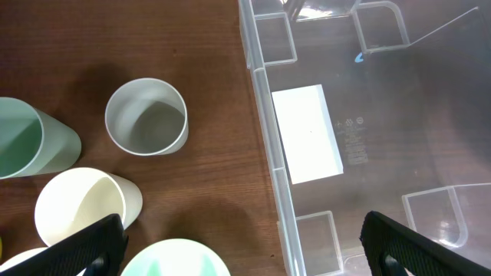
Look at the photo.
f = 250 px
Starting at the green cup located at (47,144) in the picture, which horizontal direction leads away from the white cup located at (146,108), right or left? Left.
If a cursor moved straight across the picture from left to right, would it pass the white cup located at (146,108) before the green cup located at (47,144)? No.
